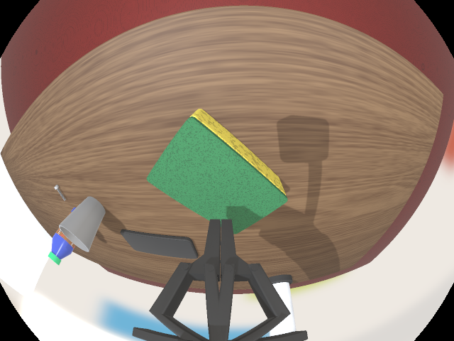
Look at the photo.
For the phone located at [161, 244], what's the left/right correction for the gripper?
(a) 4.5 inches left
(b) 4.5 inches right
(a) 4.5 inches left
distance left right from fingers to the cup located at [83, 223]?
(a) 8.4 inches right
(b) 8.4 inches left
(b) 8.4 inches left
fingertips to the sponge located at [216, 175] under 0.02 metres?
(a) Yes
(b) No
(b) No
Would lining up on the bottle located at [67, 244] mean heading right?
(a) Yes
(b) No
(b) No
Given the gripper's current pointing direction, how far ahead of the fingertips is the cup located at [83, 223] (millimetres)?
15 millimetres
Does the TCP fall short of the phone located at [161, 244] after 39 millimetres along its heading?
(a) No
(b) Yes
(b) Yes
